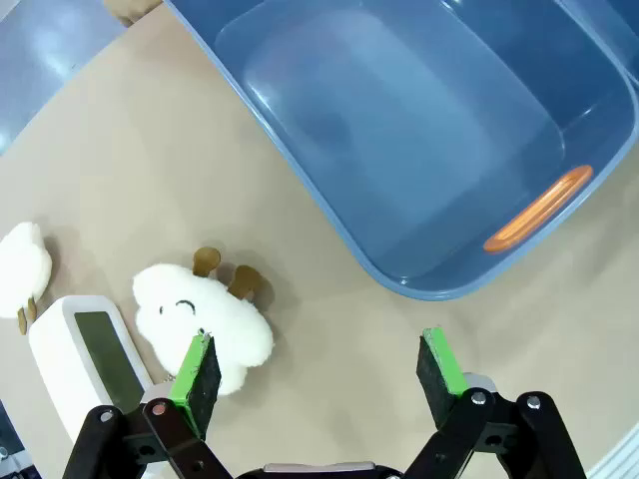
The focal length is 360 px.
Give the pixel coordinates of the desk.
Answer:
(130, 169)

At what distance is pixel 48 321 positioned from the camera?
0.625 feet

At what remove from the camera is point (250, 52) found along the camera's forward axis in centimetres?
26.1

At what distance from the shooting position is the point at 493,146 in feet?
0.76

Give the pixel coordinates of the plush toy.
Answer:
[204, 325]

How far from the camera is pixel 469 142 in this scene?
0.23m

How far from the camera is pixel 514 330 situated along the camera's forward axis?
0.23m

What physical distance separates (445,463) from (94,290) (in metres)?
0.29

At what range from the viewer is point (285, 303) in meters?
0.24

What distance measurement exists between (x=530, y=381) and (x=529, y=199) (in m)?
0.13

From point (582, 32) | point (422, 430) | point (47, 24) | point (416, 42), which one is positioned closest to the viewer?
point (582, 32)

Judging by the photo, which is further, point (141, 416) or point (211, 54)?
point (211, 54)

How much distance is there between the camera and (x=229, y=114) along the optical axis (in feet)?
0.87

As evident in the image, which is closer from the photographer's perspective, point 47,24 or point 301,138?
point 301,138

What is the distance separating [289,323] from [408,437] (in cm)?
11.8

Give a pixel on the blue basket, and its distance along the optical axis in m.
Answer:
(430, 130), 0.239 m

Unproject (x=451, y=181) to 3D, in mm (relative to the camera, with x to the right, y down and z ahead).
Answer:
(91, -44, 234)

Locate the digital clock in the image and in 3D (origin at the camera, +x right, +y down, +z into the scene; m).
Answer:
[85, 364], at (-0.148, 0.076, 0.187)

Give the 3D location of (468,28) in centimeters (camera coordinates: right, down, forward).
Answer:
(12.2, -17.7, 24.1)

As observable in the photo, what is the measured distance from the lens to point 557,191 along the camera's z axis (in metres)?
0.17

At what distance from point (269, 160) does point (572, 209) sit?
0.654 ft
